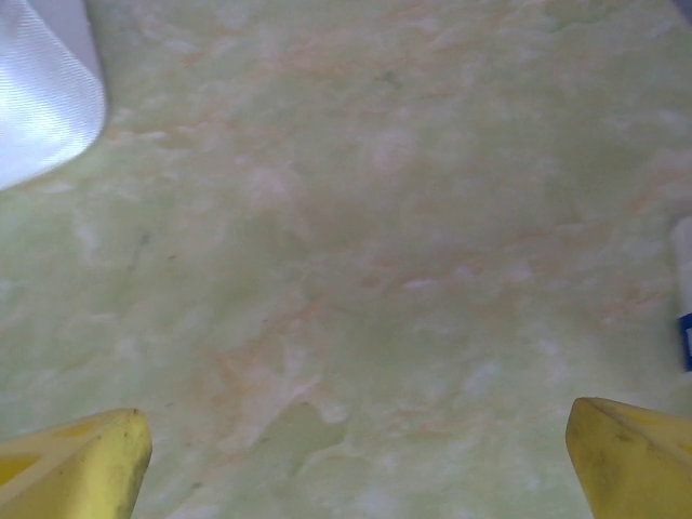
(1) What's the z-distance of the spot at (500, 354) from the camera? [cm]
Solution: 20.2 cm
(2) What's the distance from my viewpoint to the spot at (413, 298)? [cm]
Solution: 21.8 cm
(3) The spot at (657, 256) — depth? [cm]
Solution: 21.0 cm
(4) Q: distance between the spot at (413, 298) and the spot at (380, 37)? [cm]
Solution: 18.8 cm
